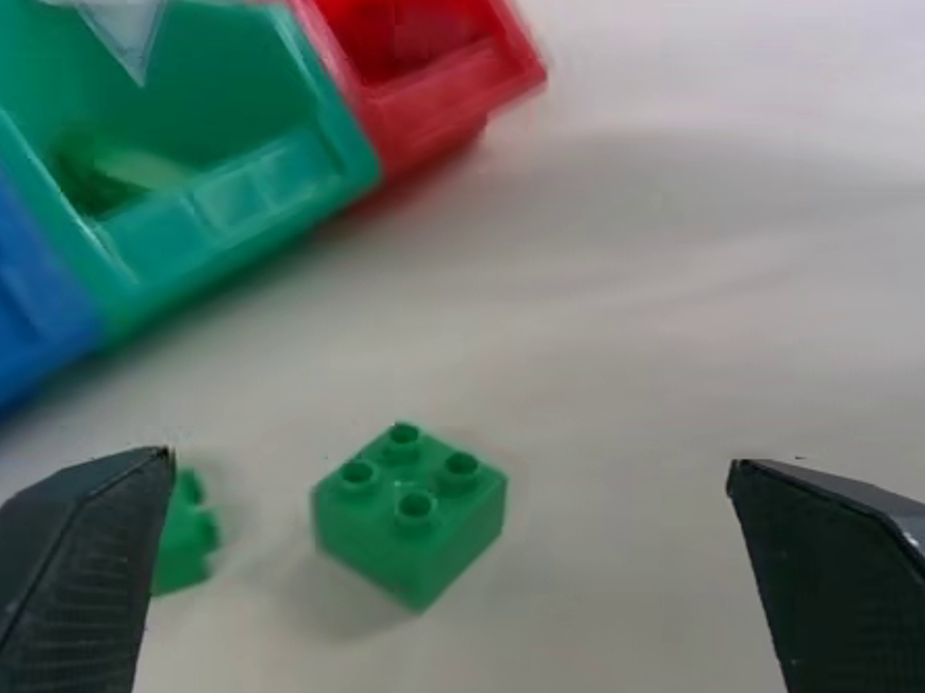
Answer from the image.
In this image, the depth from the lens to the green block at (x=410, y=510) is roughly 18 centimeters.
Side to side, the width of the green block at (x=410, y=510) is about 4 centimeters.
